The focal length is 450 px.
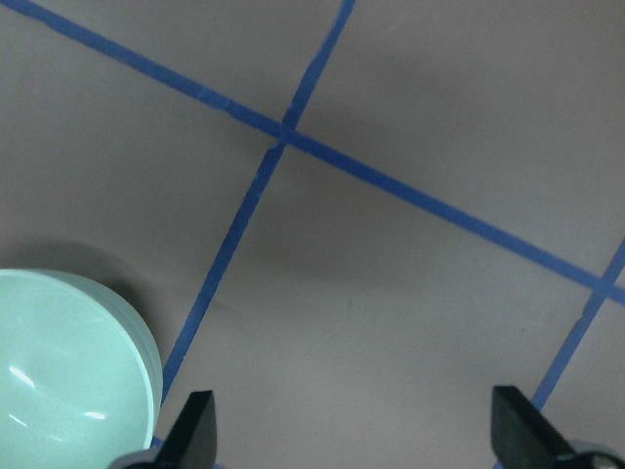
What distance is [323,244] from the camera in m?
0.31

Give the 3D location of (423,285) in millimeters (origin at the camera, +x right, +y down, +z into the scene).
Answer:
(74, 34, 311)

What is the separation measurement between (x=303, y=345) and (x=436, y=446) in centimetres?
12.0

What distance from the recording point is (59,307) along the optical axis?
0.30 m

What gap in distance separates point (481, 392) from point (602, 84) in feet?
0.73

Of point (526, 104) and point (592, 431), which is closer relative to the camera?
point (526, 104)

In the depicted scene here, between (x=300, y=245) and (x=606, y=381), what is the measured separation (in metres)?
0.24

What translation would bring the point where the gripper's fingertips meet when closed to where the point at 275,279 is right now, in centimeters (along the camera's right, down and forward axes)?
(-3.9, -2.8, 15.0)

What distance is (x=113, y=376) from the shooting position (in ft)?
1.02

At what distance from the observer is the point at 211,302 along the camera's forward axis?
1.025ft

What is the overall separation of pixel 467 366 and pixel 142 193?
0.25m

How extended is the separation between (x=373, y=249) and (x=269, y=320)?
0.09 metres

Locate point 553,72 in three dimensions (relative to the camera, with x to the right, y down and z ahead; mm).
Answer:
(156, -107, 296)

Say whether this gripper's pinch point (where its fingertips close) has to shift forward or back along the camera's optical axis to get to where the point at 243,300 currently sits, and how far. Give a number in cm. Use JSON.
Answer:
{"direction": "forward", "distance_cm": 15.2}

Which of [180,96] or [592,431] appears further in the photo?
[592,431]

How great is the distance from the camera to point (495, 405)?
142 mm

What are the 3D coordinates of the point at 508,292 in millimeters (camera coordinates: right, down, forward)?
(133, 39, 311)

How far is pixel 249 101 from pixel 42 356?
22.4 centimetres

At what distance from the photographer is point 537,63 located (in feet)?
0.97

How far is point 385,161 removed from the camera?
0.30 meters

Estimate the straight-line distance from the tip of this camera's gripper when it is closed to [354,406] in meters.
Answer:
0.17

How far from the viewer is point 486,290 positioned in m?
0.31

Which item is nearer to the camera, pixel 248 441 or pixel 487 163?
pixel 487 163

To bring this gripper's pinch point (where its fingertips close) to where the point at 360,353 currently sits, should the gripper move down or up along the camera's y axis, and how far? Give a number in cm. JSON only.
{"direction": "down", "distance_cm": 2.4}

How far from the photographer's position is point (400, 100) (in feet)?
0.98
